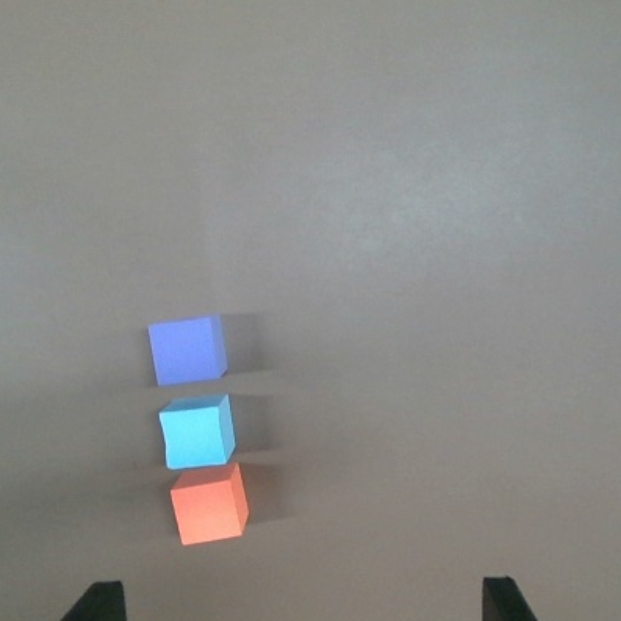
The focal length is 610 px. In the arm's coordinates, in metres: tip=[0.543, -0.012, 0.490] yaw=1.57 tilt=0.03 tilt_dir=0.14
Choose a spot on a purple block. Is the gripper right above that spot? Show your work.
Purple block: pixel (188, 349)
Where the gripper would land: (328, 355)
Error right in the picture ≈ -0.133 m
Error up in the picture ≈ 0.017 m
Picture right, in the arm's axes = (cos(yaw), sin(yaw)) = (cos(1.57), sin(1.57)) = (0.001, 1.000)
Picture up, in the arm's axes = (-sin(yaw), cos(yaw)) = (-1.000, 0.001)
Move = error right × picture right + error up × picture up = -0.133 × (0.001, 1.000) + 0.017 × (-1.000, 0.001) = (-0.017, -0.133) m
New position = tip + move = (0.543, -0.012) + (-0.017, -0.133) = (0.526, -0.145) m
Distance to move = √((-0.017)² + (-0.133)²) = 0.134 m
Lined up (within 0.02 m)? 0.134 ≥ 0.02, so no
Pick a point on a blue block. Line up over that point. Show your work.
Blue block: pixel (194, 430)
Where the gripper would land: (328, 355)
Error right in the picture ≈ -0.131 m
Error up in the picture ≈ -0.063 m
Picture right, in the arm's axes = (cos(yaw), sin(yaw)) = (cos(1.57), sin(1.57)) = (0.001, 1.000)
Picture up, in the arm's axes = (-sin(yaw), cos(yaw)) = (-1.000, 0.001)
Move = error right × picture right + error up × picture up = -0.131 × (0.001, 1.000) + (-0.063) × (-1.000, 0.001) = (0.063, -0.131) m
New position = tip + move = (0.543, -0.012) + (0.063, -0.131) = (0.606, -0.143) m
Distance to move = √(0.063² + (-0.131)²) = 0.145 m
Lined up before moving (within 0.02 m)? 0.145 ≥ 0.02, so no
